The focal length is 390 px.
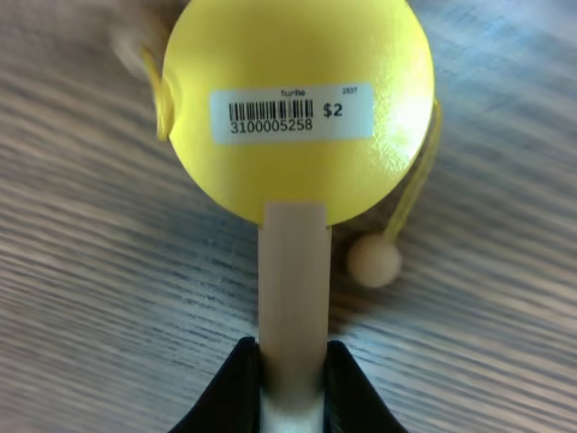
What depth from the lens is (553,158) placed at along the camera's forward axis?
0.276 ft

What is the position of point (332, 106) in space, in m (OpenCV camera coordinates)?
(0.008, -0.021, 0.074)

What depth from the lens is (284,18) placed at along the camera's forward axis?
71 millimetres

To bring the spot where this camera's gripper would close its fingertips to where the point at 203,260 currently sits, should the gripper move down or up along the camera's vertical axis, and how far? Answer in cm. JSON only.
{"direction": "up", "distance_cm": 2.3}

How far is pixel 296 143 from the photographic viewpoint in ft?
0.251

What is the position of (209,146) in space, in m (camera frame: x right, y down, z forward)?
(-0.016, -0.014, 0.078)

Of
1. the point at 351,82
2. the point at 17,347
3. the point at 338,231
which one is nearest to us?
the point at 351,82

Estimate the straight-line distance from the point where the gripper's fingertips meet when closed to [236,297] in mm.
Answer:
21

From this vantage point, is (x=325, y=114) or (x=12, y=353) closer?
(x=325, y=114)

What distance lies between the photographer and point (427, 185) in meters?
0.089

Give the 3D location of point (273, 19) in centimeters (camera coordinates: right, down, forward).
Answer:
(-0.3, -3.6, 7.1)

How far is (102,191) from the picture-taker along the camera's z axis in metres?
0.099

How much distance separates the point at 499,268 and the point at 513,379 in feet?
0.109

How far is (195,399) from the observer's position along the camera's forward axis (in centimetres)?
11.6

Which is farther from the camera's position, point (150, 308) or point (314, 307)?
point (150, 308)

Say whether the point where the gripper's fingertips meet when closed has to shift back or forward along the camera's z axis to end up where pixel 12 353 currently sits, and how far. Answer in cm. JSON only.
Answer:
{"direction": "forward", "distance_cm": 2.3}

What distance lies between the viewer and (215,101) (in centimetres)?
7.6

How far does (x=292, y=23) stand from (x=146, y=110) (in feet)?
0.134

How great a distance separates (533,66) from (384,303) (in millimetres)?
63

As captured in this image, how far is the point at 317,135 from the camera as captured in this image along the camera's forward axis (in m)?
0.076

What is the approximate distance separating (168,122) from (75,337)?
0.075 metres

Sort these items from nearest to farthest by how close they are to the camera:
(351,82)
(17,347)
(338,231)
1. (351,82)
2. (338,231)
3. (17,347)

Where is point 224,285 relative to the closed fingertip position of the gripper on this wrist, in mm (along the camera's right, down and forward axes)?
(-18, -16, 8)

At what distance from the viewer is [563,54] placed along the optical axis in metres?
0.078

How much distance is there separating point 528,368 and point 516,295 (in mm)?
23

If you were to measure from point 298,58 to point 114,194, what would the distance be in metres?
0.058

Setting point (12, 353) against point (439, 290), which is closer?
point (439, 290)
